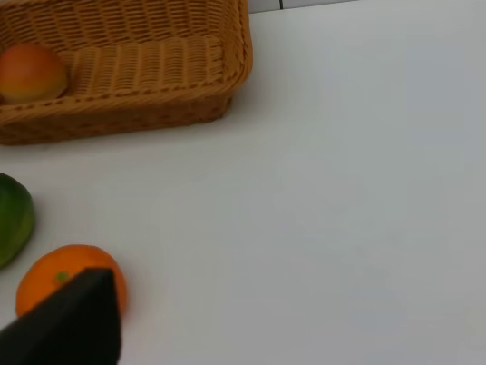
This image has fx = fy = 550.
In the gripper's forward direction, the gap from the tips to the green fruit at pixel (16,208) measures 0.292 metres.
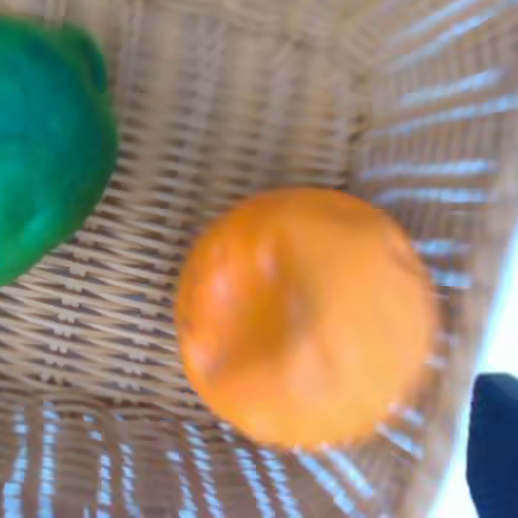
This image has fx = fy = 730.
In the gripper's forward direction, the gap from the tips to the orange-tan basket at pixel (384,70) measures 0.150 metres.
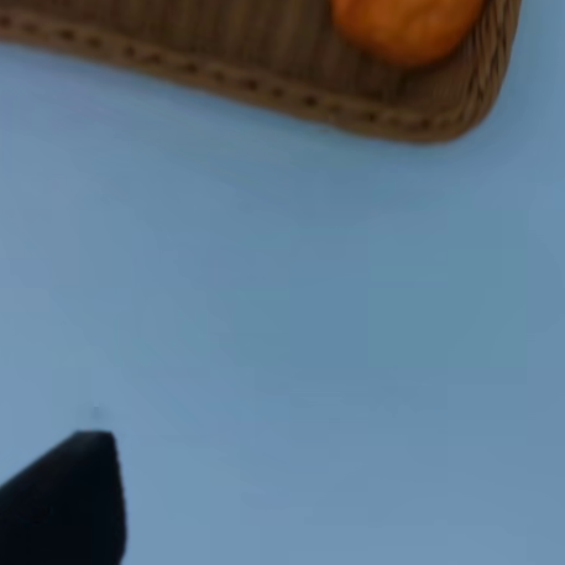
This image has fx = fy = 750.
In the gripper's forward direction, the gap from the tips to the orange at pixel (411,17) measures 0.247 metres.
